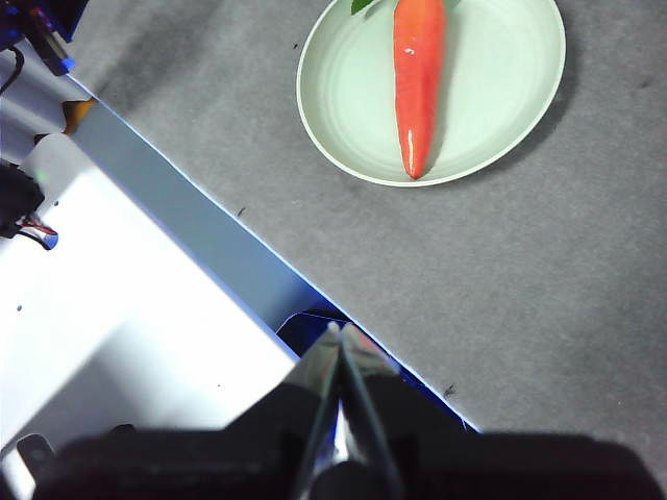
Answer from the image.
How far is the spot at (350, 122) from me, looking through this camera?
Approximately 386mm

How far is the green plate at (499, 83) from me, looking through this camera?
Approximately 352mm

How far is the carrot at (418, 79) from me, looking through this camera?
Approximately 340mm

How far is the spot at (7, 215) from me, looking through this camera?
Approximately 436mm

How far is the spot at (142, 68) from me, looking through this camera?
Approximately 473mm

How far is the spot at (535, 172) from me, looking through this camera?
Approximately 334mm

